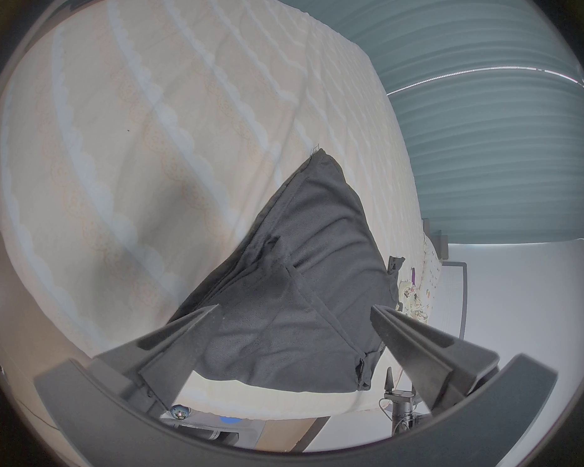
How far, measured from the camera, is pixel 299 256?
188 millimetres

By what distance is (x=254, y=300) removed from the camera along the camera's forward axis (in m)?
0.14

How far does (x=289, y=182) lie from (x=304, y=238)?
6.9 cm

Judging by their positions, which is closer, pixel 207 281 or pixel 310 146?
pixel 207 281

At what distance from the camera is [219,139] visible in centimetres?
13.0

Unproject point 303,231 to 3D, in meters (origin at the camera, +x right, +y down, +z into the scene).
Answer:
(0.014, -0.003, 0.194)

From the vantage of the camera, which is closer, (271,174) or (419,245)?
(271,174)

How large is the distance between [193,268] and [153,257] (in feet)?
0.10

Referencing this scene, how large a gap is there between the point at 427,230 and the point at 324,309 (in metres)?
1.89

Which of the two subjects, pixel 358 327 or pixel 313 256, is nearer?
pixel 313 256

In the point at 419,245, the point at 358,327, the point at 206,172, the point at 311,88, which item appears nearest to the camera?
the point at 206,172

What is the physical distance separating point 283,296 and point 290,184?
4.88 inches

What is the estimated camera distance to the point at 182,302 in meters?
0.11

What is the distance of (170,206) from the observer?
0.345 ft

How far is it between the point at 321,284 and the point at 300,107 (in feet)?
0.85

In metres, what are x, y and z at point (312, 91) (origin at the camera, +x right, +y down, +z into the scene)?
(0.034, -0.247, 0.226)

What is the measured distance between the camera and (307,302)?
0.19 meters

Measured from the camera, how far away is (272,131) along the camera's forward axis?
16.9cm

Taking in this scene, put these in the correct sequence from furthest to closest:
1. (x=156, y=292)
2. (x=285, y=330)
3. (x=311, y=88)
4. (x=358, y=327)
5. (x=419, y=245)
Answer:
(x=419, y=245) > (x=358, y=327) > (x=311, y=88) > (x=285, y=330) > (x=156, y=292)

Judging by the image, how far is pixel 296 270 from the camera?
0.18m

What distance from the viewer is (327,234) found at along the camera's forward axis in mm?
225

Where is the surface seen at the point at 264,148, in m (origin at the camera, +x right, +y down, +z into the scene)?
(-0.030, -0.092, 0.162)

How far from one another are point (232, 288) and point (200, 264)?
0.108 feet
